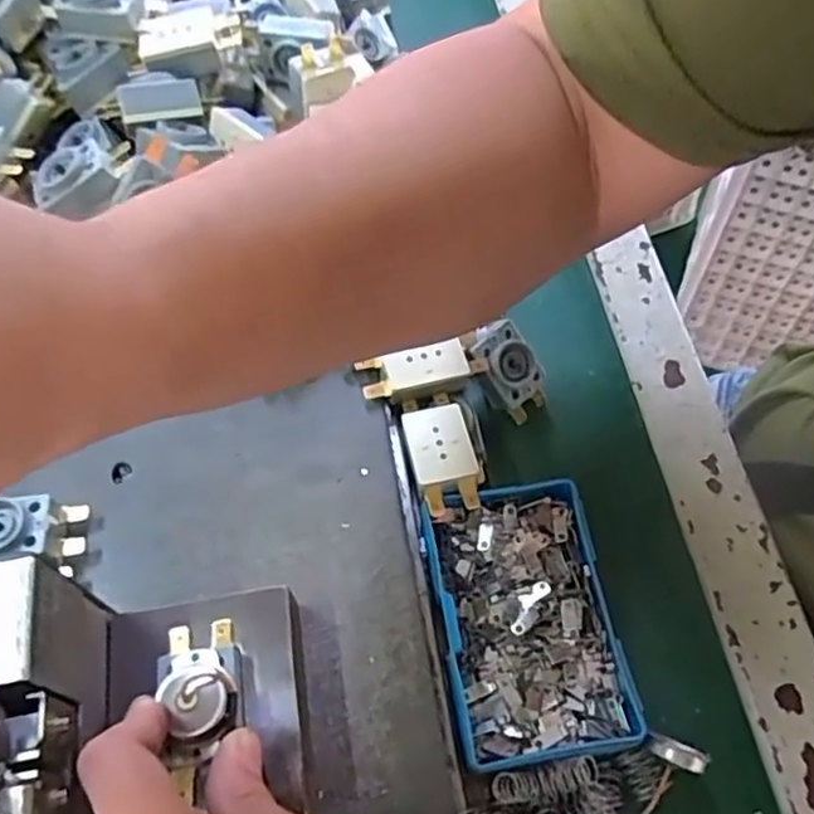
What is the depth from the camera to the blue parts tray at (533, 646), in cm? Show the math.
Edges: (507, 489), (557, 762)
True size parallel to the image plane ≈ 11.8 cm
Size in pixels = √((557 − 507)² + (762 − 489)²) = 278 px
Focal length ≈ 780 px
Distance = focal length × true size ÷ size in pixels = 780 × 11.8 ÷ 278 = 33.1 cm
